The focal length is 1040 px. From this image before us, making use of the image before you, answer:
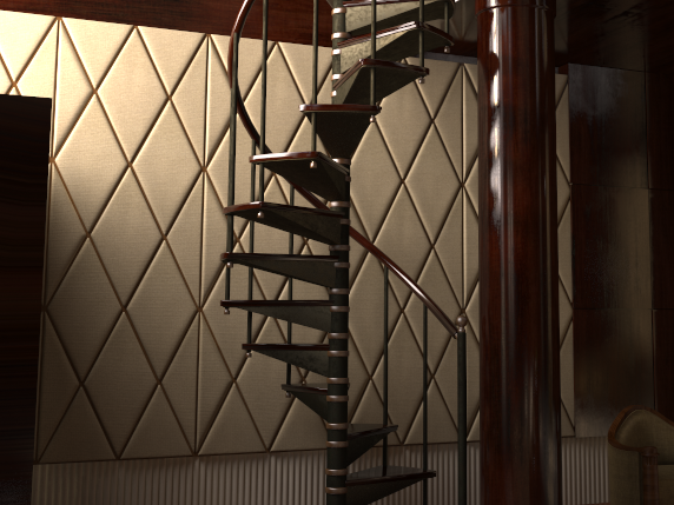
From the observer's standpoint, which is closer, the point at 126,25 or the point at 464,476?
the point at 464,476

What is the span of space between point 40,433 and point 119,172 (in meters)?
1.06

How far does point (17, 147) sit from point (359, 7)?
5.13 feet

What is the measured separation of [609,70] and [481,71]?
1.41 metres

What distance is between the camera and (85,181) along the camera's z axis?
4301 millimetres

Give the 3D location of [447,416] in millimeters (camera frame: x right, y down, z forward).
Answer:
(498, 736, 4741)

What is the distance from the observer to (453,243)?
4818 mm

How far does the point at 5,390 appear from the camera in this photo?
9.85 feet

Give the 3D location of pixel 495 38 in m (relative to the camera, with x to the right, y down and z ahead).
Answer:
(0.61, -0.83, 3.97)

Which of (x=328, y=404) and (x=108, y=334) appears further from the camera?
(x=108, y=334)

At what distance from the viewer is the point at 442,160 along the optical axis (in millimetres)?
4819

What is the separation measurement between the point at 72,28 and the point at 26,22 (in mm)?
175

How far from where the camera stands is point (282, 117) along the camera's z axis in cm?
458

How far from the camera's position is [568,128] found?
5060 millimetres

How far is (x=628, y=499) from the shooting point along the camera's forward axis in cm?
418

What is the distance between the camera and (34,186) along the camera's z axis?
3058 mm

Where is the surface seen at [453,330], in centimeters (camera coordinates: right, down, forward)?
(45, 30, 405)

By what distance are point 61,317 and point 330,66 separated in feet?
5.14

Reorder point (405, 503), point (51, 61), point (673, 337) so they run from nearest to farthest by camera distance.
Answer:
point (51, 61) < point (405, 503) < point (673, 337)

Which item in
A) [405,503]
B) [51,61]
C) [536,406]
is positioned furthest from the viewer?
[405,503]

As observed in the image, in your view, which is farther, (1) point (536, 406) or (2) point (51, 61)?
(2) point (51, 61)

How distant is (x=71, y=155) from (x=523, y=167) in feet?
5.93

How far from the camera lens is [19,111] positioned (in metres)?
3.06
